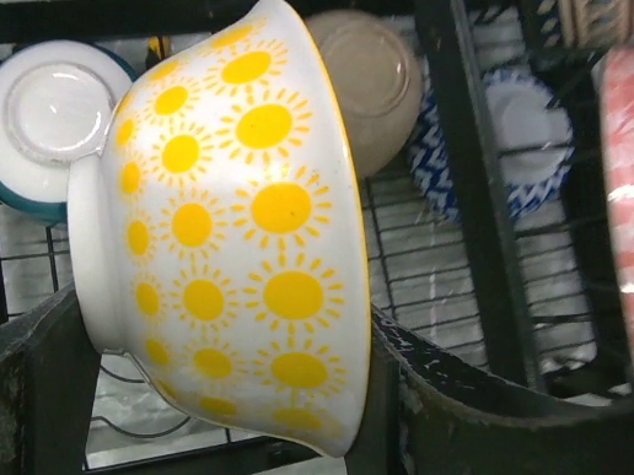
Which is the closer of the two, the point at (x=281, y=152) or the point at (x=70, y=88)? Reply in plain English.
Pretty sure it's the point at (x=281, y=152).
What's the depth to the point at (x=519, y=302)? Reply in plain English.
14.8 cm, roughly.
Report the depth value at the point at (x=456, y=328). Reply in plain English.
About 41.5 cm.
